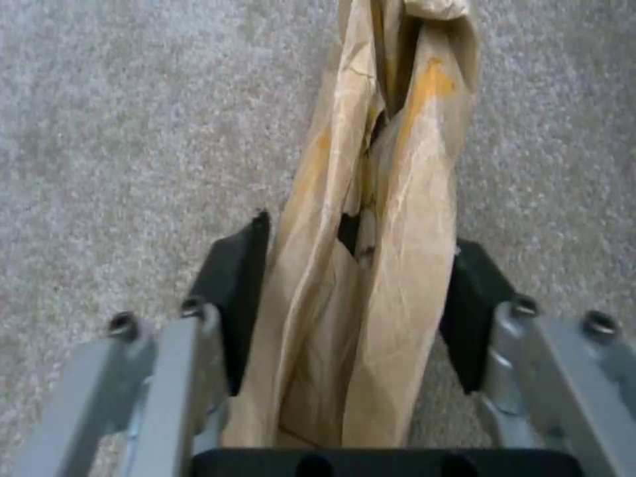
Query: How far is the point at x=457, y=417 from where the picture was taken?
1) 10.0 inches 2) 3.0 inches 3) 18.4 inches 4) 5.5 inches
Result: 4) 5.5 inches
Query: Estimate depth: the point at x=293, y=36.
1) 15.2 inches 2) 8.0 inches 3) 29.0 inches
Result: 2) 8.0 inches
Query: How much farther from the viewer is the point at x=49, y=72 than the point at x=255, y=317?
1) 7.0 inches 2) 4.2 inches
Result: 2) 4.2 inches
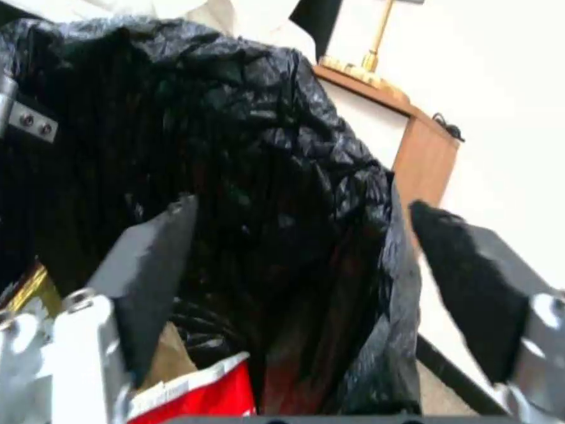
Query: How far is the packet seen at x=194, y=399 from where the picture was taken?
1) 10.2 inches 2) 21.7 inches 3) 99.1 inches 4) 46.4 inches
Result: 1) 10.2 inches
Query: Estimate depth: the bin seen at x=229, y=112.
1) 3.8 inches 2) 1.8 inches 3) 8.2 inches 4) 17.7 inches
Result: 3) 8.2 inches
Query: How much farther from the viewer is the point at x=527, y=168 than the point at x=102, y=125?
1) 6.4 inches 2) 11.4 inches 3) 20.1 inches 4) 3.7 inches
Result: 3) 20.1 inches
